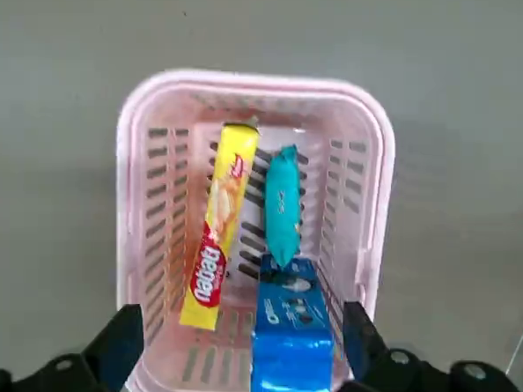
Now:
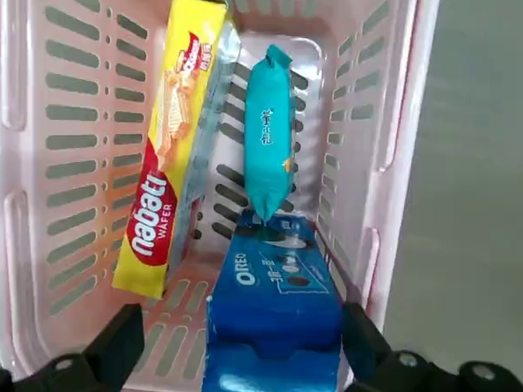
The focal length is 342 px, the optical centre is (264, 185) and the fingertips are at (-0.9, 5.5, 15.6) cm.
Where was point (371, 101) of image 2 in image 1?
[357, 202]
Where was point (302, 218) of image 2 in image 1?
[307, 259]
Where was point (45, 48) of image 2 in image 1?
[146, 176]
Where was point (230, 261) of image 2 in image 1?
[261, 305]
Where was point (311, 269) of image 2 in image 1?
[313, 309]
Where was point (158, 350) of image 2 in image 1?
[215, 366]
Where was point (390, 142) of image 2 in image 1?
[370, 235]
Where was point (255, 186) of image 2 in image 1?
[274, 242]
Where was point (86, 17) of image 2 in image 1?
[162, 143]
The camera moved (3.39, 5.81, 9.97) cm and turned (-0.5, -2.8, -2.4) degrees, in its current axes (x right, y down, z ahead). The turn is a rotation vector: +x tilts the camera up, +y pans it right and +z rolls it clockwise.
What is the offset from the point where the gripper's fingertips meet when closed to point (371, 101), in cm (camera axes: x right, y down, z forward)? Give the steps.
Same point in image 1: (357, 202)
Lens distortion: small
With the camera's turn undone = (357, 202) rotated by (0.5, 2.8, 2.4) degrees = (374, 204)
Shift in y = 204 - 101 = 103 px
Pixels from centre = 204 - 185 = 19 px
Depth = (focal length * move down - pixels from centre * move ahead) / shift = (342 * 5.81 - 19 * 9.97) / 103 = (1987.02 - 189.43) / 103 = 1797.59 / 103 = 17.5 cm
Right of the camera = (x - centre x) * depth / focal length = (371 - 264) * 17.5 / 342 = 5.5 cm
Down from the camera = (y - centre y) * depth / focal length = (101 - 185) * 17.5 / 342 = -4.3 cm
From the fingertips = (right, down, depth) - fingertips = (5.5, -4.3, 17.5) - (-0.9, 5.5, 15.6) = (6.4, -9.8, 1.9) cm
Would the fingertips close on that exact spot? no
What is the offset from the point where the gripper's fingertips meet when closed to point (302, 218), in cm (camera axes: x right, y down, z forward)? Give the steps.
Same point in image 1: (307, 259)
Lens distortion: small
With the camera's turn undone = (307, 259) rotated by (0.5, 2.8, 2.4) degrees = (321, 258)
Shift in y = 258 - 218 = 40 px
Pixels from centre = 258 - 185 = 73 px
Depth = (focal length * move down - pixels from centre * move ahead) / shift = (342 * 5.81 - 73 * 9.97) / 40 = (1987.02 - 727.81) / 40 = 1259.21 / 40 = 31.5 cm
Right of the camera = (x - centre x) * depth / focal length = (302 - 264) * 31.5 / 342 = 3.5 cm
Down from the camera = (y - centre y) * depth / focal length = (218 - 185) * 31.5 / 342 = 3.0 cm
From the fingertips = (right, down, depth) - fingertips = (3.5, 3.0, 31.5) - (-0.9, 5.5, 15.6) = (4.4, -2.5, 15.9) cm
Would the fingertips close on that exact spot? no
